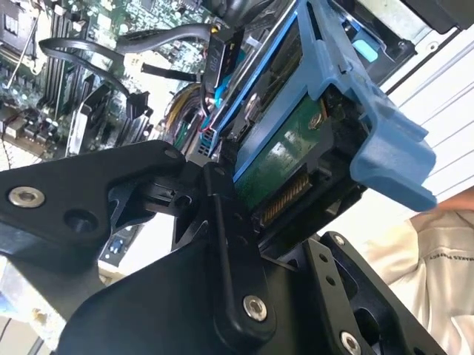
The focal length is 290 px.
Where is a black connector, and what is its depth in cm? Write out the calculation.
Pixel: (226, 42)
Edges: (215, 89), (228, 29)
Apparent size = sqrt((228 - 215)^2 + (89 - 29)^2) = 61 px
Real size ≈ 2.4 cm
Depth = focal length * real size / apparent size = 290 * 2.4 / 61 = 11.4 cm
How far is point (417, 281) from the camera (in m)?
0.556
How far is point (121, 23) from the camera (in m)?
0.313
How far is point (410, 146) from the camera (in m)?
0.071
